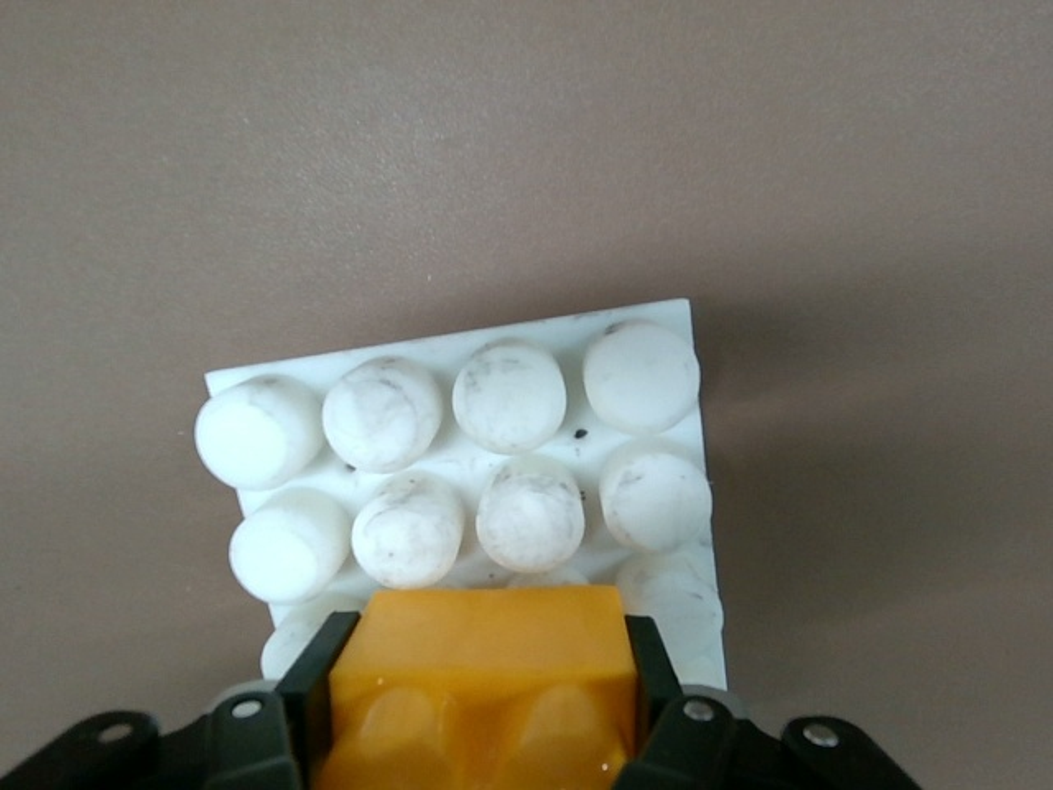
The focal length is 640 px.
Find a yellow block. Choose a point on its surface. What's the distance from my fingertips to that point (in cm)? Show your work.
Where the fingertips would meet: at (491, 643), depth: about 16.4 cm
Yellow block: at (481, 690), depth: about 12.0 cm
Forward = object depth - fingertip depth = 12.0 - 16.4 = -4.4 cm
Right of the fingertips: about 0.1 cm
Down from the fingertips: about -0.8 cm
Total distance = sqrt(forward^2 + right^2 + down^2) = sqrt((-4.4)^2 + 0.1^2 + (-0.8)^2) = 4.5 cm
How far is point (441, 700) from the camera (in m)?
0.119
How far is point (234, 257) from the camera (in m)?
0.165
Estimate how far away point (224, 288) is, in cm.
16.7
